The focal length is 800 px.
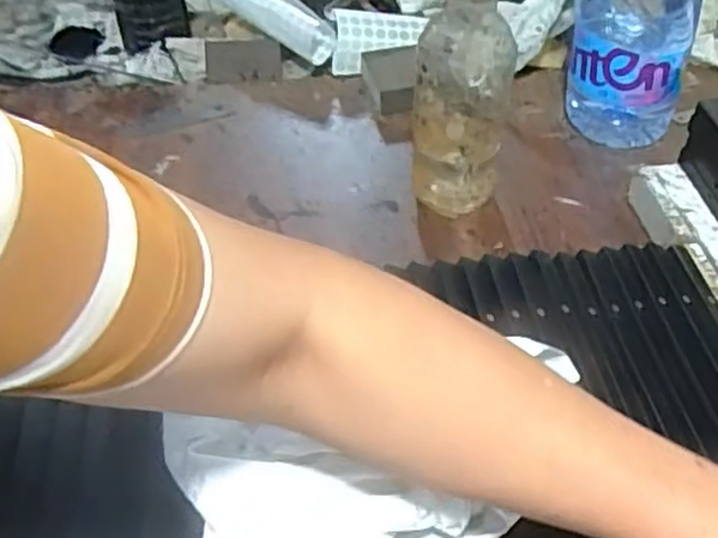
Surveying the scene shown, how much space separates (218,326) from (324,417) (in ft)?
0.203

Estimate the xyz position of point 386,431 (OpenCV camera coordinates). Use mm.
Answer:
(12, 65, 319)

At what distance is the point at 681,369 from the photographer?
1.604 feet

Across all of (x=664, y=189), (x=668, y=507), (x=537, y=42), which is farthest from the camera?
(x=537, y=42)

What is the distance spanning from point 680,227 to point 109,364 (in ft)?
1.485

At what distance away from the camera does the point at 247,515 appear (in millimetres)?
406

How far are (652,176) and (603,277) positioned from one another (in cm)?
12.8

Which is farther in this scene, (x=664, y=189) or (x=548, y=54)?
(x=548, y=54)

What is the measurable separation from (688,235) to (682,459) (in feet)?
0.983

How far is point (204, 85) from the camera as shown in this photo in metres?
0.794

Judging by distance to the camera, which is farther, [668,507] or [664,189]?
[664,189]

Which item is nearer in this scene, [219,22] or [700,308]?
[700,308]

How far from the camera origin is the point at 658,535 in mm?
301

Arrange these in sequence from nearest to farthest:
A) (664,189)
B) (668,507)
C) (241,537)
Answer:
1. (668,507)
2. (241,537)
3. (664,189)

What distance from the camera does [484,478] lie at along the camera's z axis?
320 millimetres

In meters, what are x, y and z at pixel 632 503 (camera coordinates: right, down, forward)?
(0.108, 0.093, 0.302)

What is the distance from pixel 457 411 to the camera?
308mm

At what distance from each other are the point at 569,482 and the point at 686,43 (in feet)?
1.512

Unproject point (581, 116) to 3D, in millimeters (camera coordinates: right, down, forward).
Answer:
(212, -144, 736)

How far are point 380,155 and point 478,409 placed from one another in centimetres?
43.7

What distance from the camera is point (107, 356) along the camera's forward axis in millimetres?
268

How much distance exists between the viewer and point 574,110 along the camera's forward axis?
2.421 feet

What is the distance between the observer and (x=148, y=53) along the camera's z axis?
31.94 inches
